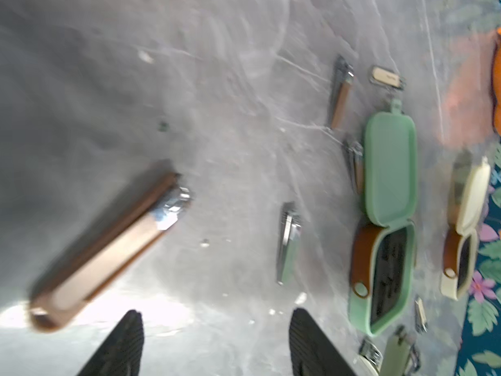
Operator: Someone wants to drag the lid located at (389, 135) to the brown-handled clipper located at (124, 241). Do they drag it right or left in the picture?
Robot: left
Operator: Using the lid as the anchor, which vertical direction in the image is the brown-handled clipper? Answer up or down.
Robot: down
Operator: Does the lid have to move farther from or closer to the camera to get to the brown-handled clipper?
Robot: closer
